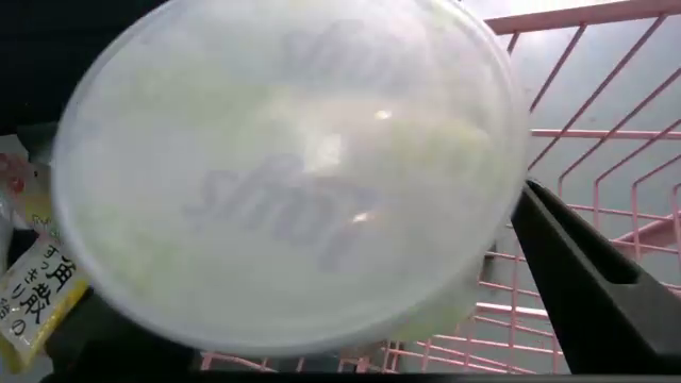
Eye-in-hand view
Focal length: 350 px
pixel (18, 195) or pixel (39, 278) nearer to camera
Should be pixel (18, 195).
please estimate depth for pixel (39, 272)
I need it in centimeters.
I'd estimate 40.9 centimeters.
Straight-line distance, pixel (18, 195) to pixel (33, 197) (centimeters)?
Somewhere around 2.2 centimeters.
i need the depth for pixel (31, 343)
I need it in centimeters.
37.3 centimeters or so.
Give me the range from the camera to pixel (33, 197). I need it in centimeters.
Estimated at 25.8 centimeters.
